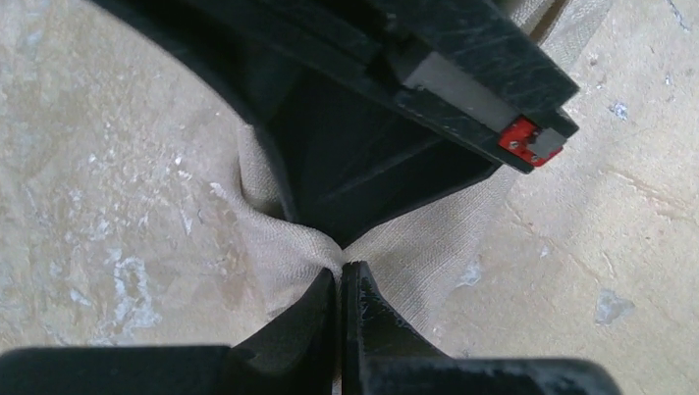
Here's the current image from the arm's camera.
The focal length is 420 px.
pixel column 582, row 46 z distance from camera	15.7 cm
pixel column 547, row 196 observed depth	16.9 cm
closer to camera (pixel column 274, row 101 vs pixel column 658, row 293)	pixel column 274, row 101
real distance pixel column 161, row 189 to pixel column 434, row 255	11.0 cm
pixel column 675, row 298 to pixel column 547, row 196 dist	7.9 cm
